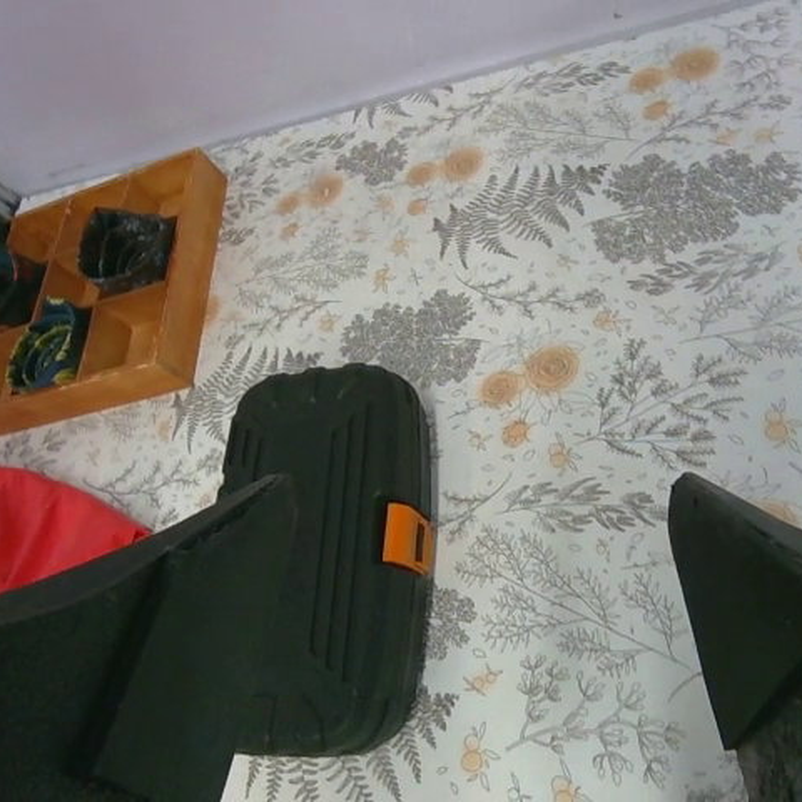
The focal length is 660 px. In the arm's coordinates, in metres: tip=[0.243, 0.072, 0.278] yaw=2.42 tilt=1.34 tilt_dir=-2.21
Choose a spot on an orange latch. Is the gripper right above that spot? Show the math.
Orange latch: at (406, 538)
Where the gripper would land: (644, 632)
Gap right in the picture ≈ -0.132 m
Gap up in the picture ≈ 0.054 m
Picture right, in the arm's axes = (cos(yaw), sin(yaw)) = (cos(2.42), sin(2.42)) = (-0.751, 0.661)
Picture up, in the arm's axes = (-sin(yaw), cos(yaw)) = (-0.661, -0.751)
Move = gap right · picture right + gap up · picture up = -0.132 · (-0.751, 0.661) + 0.054 · (-0.661, -0.751) = (0.063, -0.128) m
Target = tip + move = (0.243, 0.072) + (0.063, -0.128) = (0.306, -0.056) m
Length of the move = √(0.063² + (-0.128)²) = 0.143 m
Lined up (within 0.02 m)? 0.143 ≥ 0.02, so no
